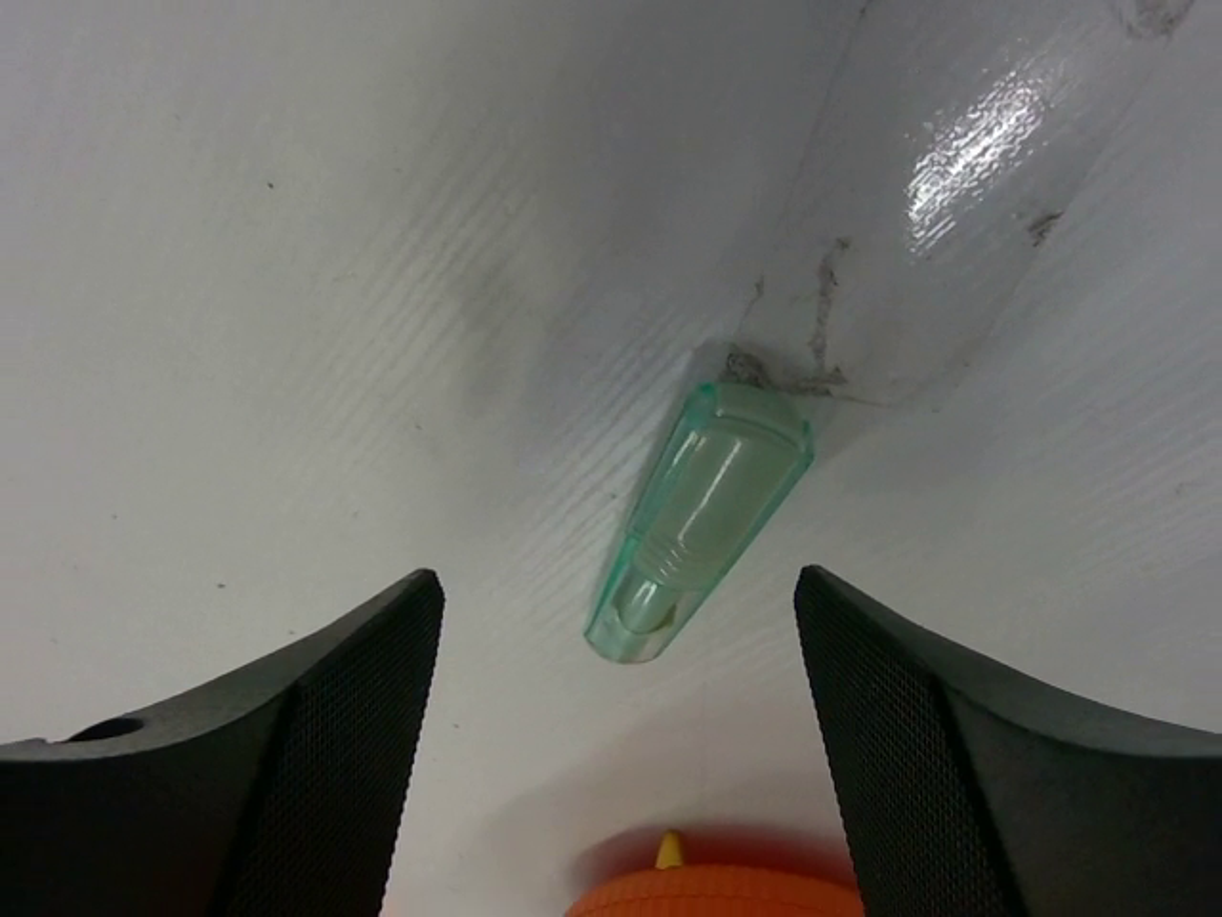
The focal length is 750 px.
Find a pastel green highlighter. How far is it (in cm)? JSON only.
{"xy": [739, 447], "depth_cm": 14.4}
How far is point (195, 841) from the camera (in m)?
0.06
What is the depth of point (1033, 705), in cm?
7.5
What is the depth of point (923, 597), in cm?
18.2
